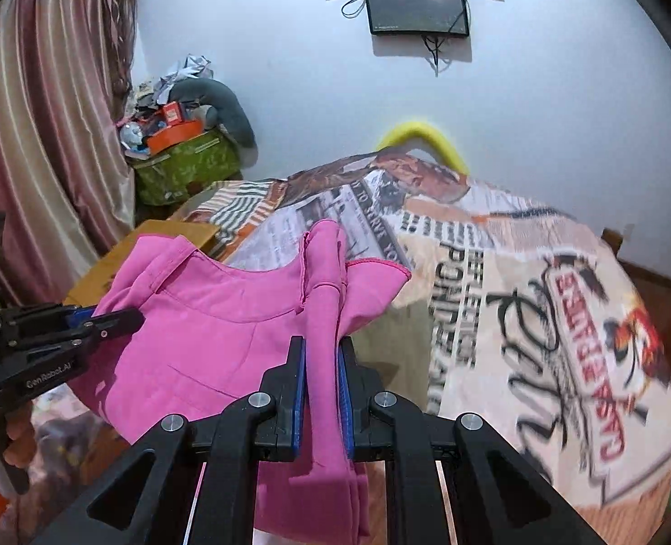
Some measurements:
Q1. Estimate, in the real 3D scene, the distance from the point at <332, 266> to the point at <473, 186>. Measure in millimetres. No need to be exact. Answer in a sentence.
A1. From the point at <332, 266> to the point at <473, 186> it is 481 millimetres.

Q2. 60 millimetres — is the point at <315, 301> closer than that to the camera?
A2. No

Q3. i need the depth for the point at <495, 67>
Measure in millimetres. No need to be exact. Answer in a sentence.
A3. The camera is separated from the point at <495, 67> by 776 millimetres.

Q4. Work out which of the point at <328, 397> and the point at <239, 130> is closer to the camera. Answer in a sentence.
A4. Comparing how far the point at <328, 397> and the point at <239, 130> are from the camera, the nearer is the point at <328, 397>.

